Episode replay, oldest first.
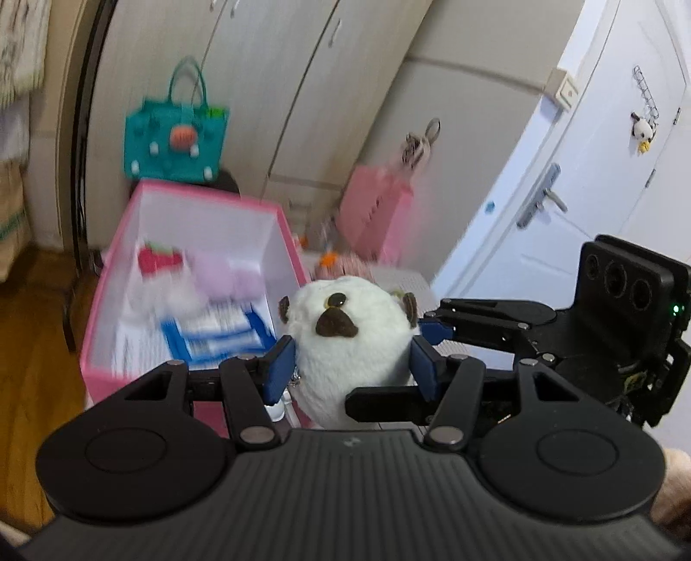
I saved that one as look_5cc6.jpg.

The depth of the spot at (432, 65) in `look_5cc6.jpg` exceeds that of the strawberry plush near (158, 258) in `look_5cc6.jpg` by 0.626 m.
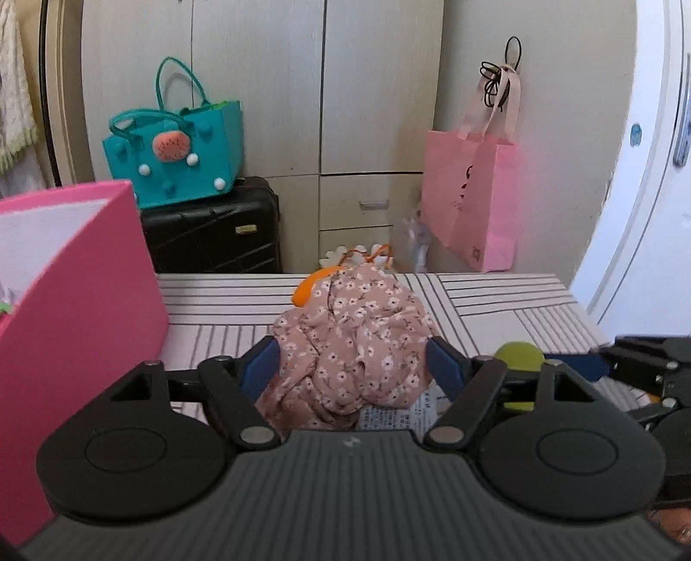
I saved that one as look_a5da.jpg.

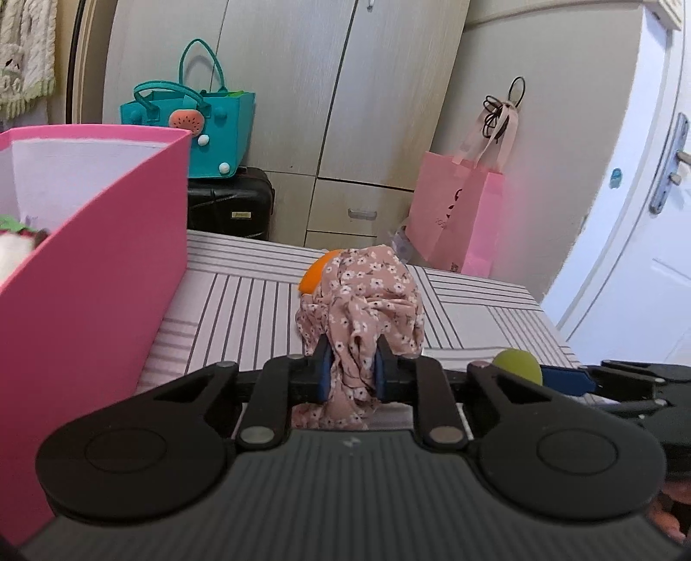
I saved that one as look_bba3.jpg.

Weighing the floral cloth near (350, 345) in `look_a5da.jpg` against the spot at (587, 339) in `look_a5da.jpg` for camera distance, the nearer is the floral cloth near (350, 345) in `look_a5da.jpg`.
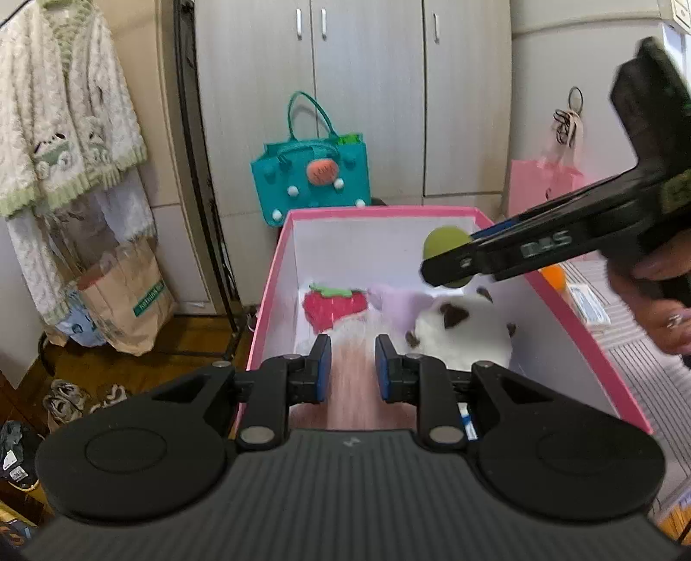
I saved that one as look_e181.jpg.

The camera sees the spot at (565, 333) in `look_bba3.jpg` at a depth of 0.558 m.
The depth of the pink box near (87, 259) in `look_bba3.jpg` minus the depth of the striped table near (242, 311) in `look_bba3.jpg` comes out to -0.132 m.
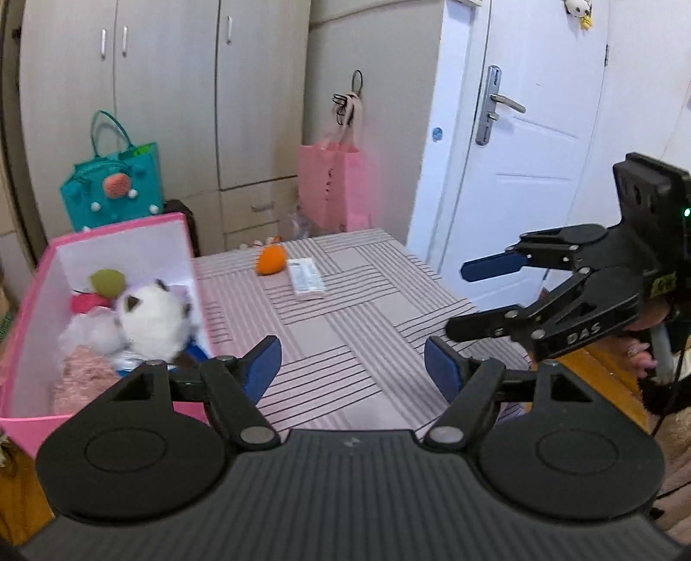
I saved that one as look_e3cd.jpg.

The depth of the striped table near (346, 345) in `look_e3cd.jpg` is 0.381 m.
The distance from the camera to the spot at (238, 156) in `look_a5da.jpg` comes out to 0.760 m.
